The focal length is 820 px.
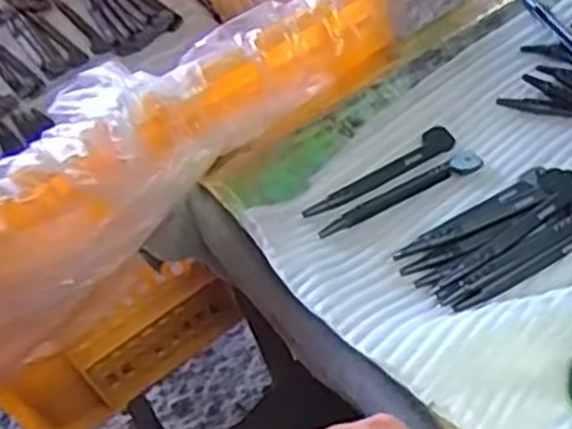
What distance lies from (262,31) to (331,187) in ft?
0.331

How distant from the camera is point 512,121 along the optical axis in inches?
18.00

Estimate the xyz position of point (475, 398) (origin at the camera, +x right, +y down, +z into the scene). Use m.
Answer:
(0.082, 0.079, 0.347)

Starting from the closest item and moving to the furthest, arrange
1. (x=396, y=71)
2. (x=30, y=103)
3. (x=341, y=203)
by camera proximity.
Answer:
(x=341, y=203) → (x=396, y=71) → (x=30, y=103)

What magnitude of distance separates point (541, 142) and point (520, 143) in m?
0.012

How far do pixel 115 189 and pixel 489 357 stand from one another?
0.215 m

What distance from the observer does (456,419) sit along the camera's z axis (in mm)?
345

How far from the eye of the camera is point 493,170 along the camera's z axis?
439mm

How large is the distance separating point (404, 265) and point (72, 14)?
1.570ft

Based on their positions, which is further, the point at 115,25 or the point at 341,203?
the point at 115,25

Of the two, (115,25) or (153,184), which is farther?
(115,25)

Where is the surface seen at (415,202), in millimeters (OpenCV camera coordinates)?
(69, -7, 429)

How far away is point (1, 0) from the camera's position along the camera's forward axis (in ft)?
2.519

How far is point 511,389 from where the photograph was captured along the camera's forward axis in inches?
13.89

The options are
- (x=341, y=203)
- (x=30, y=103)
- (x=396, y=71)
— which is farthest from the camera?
(x=30, y=103)

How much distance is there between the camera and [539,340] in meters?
0.362

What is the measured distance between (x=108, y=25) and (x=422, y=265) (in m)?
0.450

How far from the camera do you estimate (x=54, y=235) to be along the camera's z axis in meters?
0.454

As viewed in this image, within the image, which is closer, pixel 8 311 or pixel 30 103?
pixel 8 311

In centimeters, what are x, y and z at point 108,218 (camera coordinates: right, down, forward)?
(-9.2, 0.2, 45.2)

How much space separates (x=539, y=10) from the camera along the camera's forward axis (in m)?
0.499

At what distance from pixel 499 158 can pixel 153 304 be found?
271mm

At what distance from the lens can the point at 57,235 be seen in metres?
0.454
